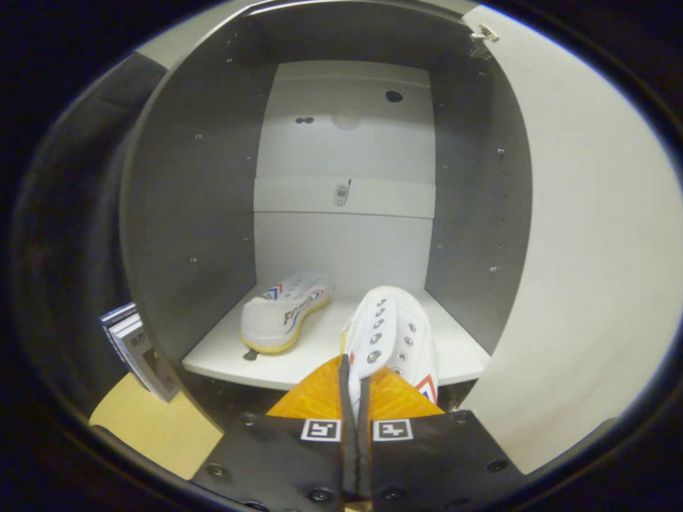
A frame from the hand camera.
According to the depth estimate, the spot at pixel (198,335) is 22.9cm from the camera.
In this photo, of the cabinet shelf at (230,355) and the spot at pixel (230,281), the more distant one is the spot at pixel (230,281).
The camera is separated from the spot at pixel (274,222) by 42.0cm.
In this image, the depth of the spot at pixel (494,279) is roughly 22.5cm.
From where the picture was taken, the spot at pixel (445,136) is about 33.9cm away.
